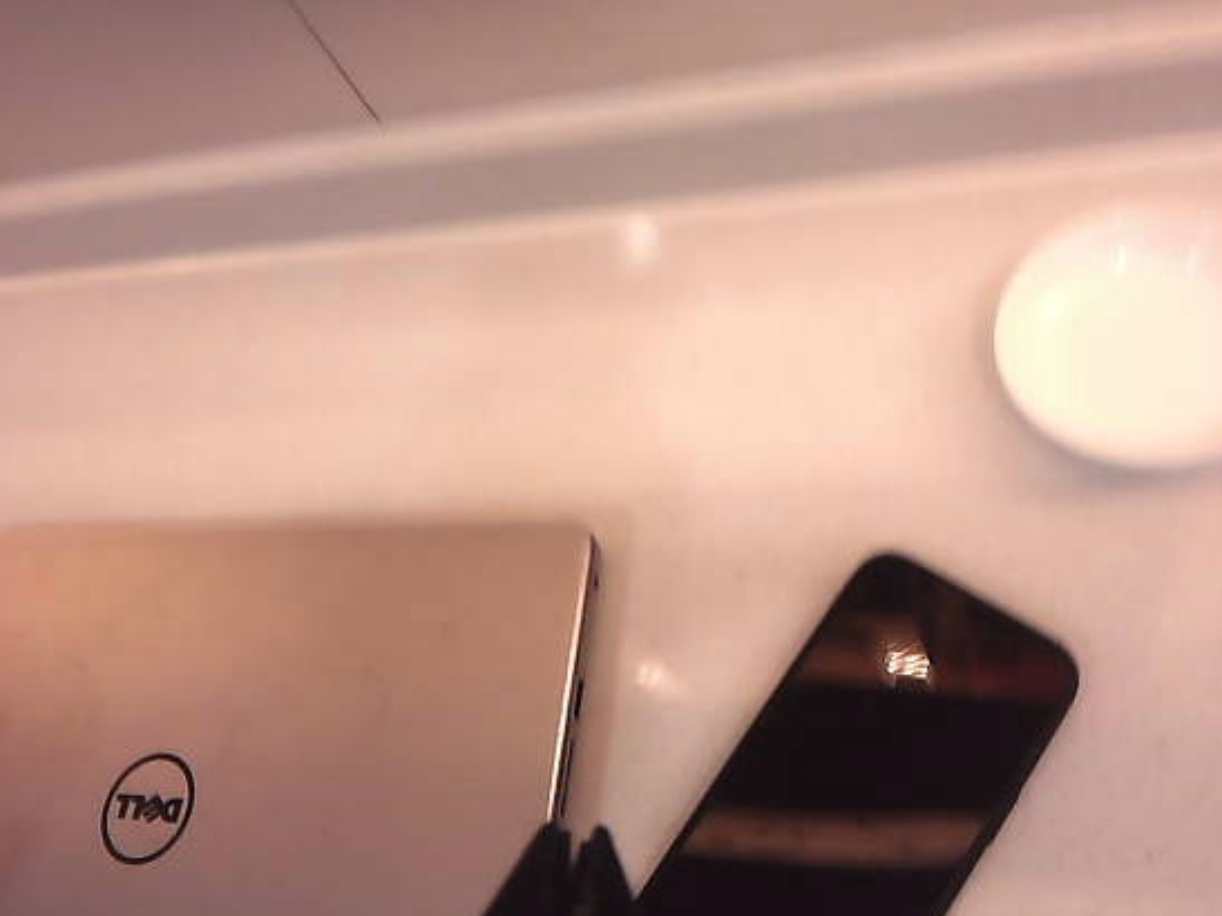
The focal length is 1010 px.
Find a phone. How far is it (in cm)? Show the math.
Pixel: (874, 800)
Edges: (728, 758), (954, 899)
Apparent size = sqrt((954 - 728)^2 + (899 - 758)^2) = 266 px
True size ≈ 8.2 cm
Depth = focal length * true size / apparent size = 1010 * 8.2 / 266 = 31.1 cm
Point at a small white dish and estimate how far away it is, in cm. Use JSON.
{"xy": [1153, 338], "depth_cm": 37.2}
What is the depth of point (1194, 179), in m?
0.40
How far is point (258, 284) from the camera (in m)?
0.53
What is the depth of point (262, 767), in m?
0.38
